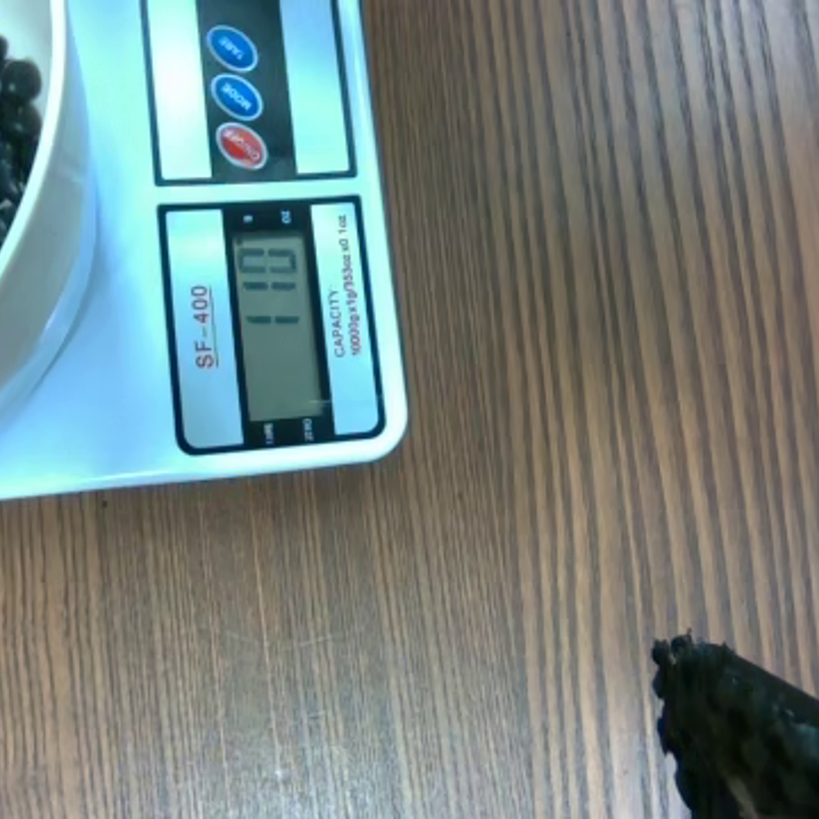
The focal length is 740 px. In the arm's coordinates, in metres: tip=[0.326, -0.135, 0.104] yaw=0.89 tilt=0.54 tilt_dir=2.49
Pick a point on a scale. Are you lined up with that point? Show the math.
Scale: at (214, 365)
Spot straight below the gripper: (340, 560)
Offset right in the picture ≈ -0.033 m
Offset up in the picture ≈ 0.054 m
Picture right, in the arm's axes = (cos(yaw), sin(yaw)) = (cos(0.89), sin(0.89)) = (0.629, 0.777)
Picture up, in the arm's axes = (-sin(yaw), cos(yaw)) = (-0.777, 0.629)
Move = offset right × picture right + offset up × picture up = -0.033 × (0.629, 0.777) + 0.054 × (-0.777, 0.629) = (-0.063, 0.008) m
Goal = tip + move = (0.326, -0.135) + (-0.063, 0.008) = (0.263, -0.127) m
Length of the move = √((-0.063)² + 0.008²) = 0.064 m
Lined up (within 0.02 m)? 0.064 ≥ 0.02, so no
